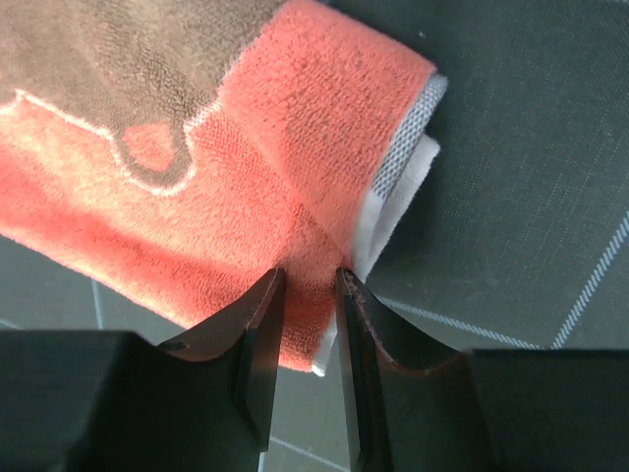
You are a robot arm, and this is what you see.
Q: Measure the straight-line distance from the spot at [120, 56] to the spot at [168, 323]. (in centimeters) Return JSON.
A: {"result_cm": 13.0}
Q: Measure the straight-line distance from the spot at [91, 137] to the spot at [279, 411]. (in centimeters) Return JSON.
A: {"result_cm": 15.6}
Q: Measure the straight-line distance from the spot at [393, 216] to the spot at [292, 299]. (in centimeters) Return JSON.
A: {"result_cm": 4.9}
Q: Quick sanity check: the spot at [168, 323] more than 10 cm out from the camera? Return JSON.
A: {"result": true}
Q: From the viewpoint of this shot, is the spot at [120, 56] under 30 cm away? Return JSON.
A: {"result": true}
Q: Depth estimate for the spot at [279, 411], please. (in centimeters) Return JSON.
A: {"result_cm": 20.1}
